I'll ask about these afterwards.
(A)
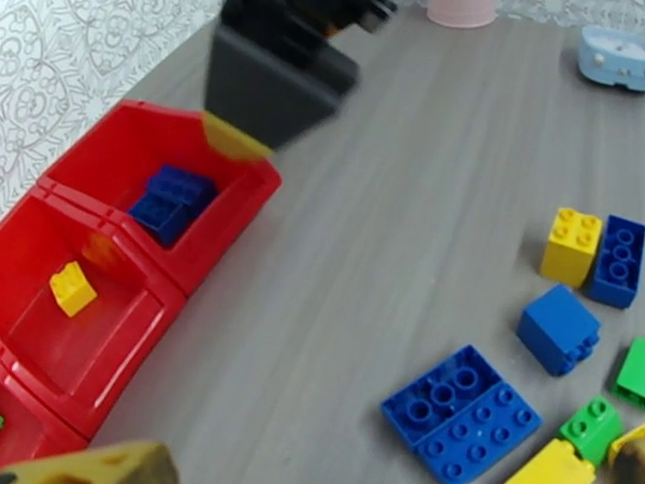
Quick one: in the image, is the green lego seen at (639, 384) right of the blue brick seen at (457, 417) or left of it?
right

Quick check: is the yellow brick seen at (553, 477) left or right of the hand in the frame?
right

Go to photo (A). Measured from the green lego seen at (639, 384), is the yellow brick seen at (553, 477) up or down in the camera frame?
down

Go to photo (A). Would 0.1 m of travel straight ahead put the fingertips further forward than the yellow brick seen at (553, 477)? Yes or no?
yes

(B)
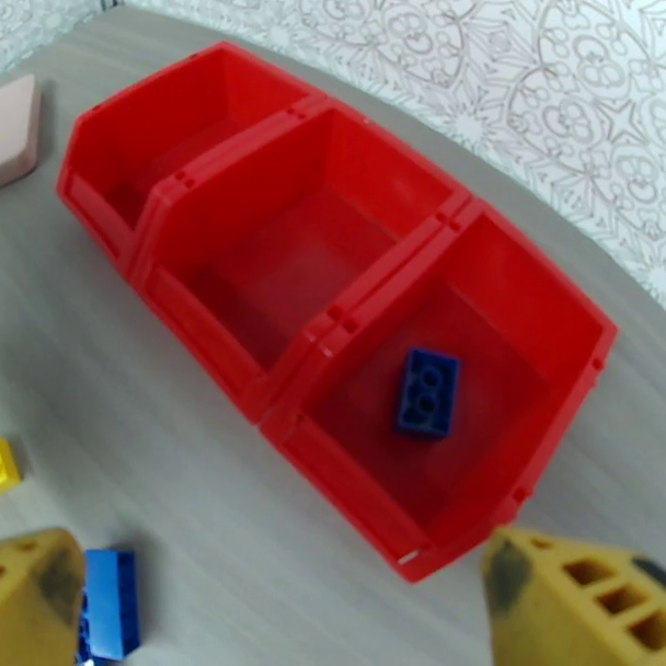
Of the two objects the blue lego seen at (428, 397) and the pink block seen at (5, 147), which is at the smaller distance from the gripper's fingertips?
the blue lego

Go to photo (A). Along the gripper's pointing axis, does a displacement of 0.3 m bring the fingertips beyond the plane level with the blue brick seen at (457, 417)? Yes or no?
yes

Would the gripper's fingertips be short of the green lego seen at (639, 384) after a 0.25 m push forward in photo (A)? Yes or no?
no

